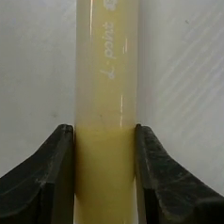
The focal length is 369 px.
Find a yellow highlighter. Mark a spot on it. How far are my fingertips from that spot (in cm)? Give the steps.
Where the fingertips would meet: pixel (109, 133), depth ≈ 14.9 cm
Yellow highlighter: pixel (108, 49), depth ≈ 13.9 cm
Ahead = object depth - fingertip depth = 13.9 - 14.9 = -1.0 cm
Right of the fingertips ≈ 0.0 cm
Down from the fingertips ≈ -3.3 cm
Distance = √(ahead² + right² + down²) = √((-1.0)² + 0.0² + (-3.3)²) = 3.4 cm
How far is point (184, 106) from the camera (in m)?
0.180
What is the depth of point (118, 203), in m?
0.138
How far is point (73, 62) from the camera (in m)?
0.184
